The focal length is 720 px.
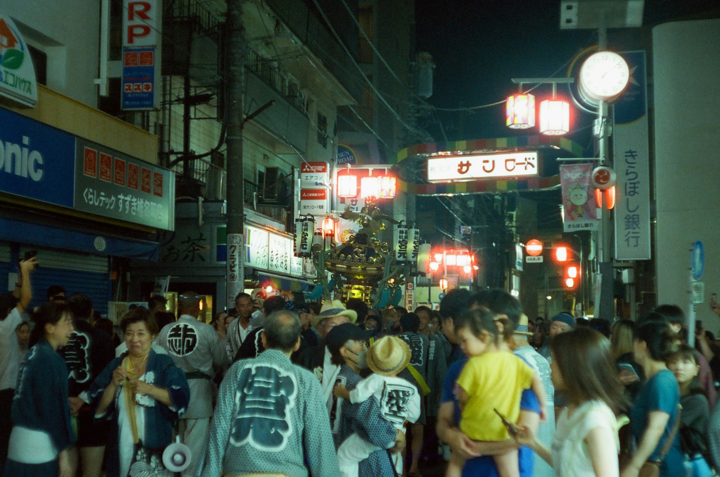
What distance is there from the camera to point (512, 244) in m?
56.4

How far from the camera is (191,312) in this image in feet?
29.7

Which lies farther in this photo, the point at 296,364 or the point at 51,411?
the point at 296,364

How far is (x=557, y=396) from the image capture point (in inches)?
264

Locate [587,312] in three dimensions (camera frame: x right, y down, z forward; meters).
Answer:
(15.45, 5.01, 48.47)

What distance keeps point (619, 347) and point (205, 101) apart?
16.7 m

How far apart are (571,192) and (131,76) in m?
10.6

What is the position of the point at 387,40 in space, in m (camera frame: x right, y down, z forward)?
(1.86, -13.56, 49.06)

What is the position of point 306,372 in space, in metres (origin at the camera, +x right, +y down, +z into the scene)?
(-0.36, 0.91, 4.81)

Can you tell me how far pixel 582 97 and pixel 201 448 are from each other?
12.7 meters

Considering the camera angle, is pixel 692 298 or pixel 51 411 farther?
pixel 692 298

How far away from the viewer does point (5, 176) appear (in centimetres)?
1159

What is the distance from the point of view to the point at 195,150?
23641mm

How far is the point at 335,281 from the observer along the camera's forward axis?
20.7 metres

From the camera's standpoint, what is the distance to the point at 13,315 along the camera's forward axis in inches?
297

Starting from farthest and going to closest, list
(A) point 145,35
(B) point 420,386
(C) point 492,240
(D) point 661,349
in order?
(C) point 492,240
(A) point 145,35
(B) point 420,386
(D) point 661,349

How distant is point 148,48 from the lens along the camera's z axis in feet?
49.1

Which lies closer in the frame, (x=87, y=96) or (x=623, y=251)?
(x=87, y=96)

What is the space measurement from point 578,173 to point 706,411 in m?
13.0

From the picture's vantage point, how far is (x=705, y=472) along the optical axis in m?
4.95

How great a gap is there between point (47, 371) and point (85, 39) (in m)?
11.6

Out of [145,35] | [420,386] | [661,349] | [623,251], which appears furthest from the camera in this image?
[623,251]

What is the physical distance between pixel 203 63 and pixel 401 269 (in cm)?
859
